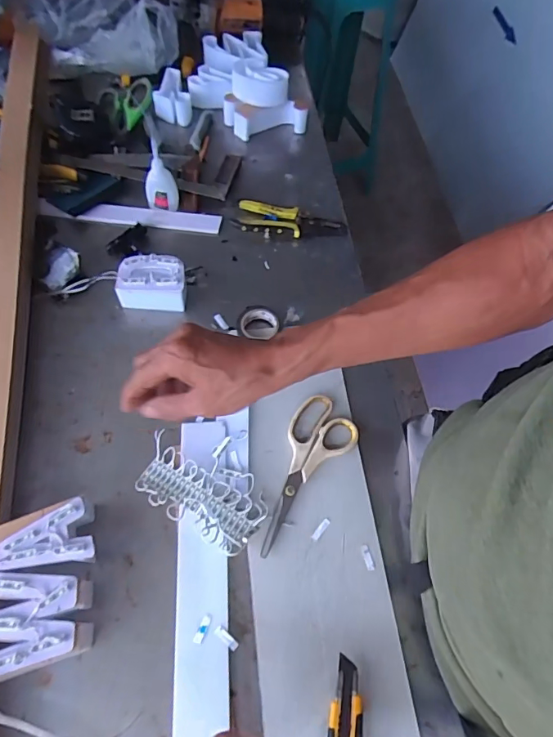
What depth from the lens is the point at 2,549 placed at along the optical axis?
0.419m

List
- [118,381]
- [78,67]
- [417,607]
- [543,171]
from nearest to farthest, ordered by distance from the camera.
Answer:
[417,607] → [118,381] → [78,67] → [543,171]

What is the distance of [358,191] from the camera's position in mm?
1912

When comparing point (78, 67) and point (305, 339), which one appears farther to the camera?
point (78, 67)

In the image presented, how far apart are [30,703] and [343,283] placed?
59.2 cm

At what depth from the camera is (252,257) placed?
2.167ft

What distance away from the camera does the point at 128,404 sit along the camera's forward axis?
39.4 centimetres

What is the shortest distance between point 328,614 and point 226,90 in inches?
32.10

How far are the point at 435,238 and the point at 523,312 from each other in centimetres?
157.2

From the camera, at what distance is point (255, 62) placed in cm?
73.0

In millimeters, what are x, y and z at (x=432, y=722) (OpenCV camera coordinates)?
(144, 328, 420)

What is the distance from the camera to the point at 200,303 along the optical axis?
0.616 m

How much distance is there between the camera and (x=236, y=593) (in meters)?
0.457

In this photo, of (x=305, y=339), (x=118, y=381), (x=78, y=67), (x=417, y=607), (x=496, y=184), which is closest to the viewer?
(x=305, y=339)

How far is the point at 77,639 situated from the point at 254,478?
0.217 m

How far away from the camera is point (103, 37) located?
0.792 m

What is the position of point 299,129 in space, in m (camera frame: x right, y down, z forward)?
(0.041, -0.417, 0.792)

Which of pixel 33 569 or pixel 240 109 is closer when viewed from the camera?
pixel 33 569

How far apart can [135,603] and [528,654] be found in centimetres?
34.9

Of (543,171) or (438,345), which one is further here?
(543,171)

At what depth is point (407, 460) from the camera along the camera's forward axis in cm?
53.5

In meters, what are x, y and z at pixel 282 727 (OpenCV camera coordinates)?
(0.005, 0.315, 0.398)

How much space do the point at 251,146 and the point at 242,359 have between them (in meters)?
0.552
